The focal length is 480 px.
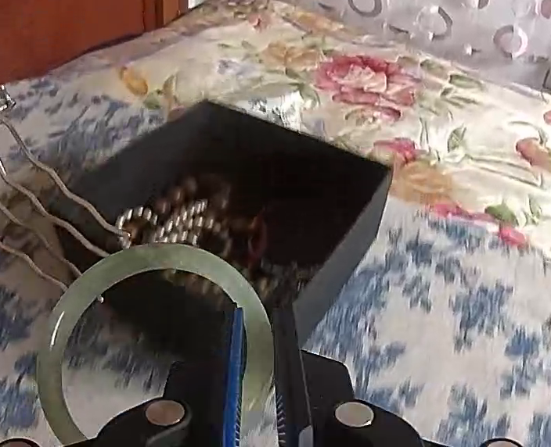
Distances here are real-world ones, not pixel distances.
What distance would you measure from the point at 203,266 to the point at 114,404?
0.106 m

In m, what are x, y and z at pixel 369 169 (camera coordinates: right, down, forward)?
(0.050, -0.029, 0.252)

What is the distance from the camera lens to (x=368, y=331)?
23.8 centimetres

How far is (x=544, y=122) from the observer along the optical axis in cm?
103.7

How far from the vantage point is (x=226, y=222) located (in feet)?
0.898

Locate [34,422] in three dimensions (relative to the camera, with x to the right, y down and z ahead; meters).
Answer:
(-0.107, 0.091, 0.184)

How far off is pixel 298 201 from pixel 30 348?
0.563ft

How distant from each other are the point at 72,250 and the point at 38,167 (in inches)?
4.99

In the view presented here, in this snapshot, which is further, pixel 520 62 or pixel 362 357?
pixel 520 62

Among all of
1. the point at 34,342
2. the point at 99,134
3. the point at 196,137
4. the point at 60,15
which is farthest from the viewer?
the point at 60,15

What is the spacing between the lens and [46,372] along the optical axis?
0.410 feet

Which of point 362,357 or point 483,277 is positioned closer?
point 362,357

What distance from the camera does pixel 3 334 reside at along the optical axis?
21.6 cm

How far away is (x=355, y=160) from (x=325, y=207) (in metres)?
0.036

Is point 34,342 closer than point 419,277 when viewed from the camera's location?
Yes

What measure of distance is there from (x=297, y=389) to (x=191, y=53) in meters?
1.088

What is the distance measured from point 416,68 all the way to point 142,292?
1.155 metres

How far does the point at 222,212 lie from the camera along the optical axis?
27.7cm

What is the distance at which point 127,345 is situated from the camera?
222mm

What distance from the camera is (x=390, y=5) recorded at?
187.4cm

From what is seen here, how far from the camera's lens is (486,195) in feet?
2.617

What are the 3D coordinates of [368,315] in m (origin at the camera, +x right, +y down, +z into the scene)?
(0.048, 0.048, 0.246)

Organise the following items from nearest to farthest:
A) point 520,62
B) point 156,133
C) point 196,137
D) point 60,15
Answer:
point 156,133 → point 196,137 → point 60,15 → point 520,62
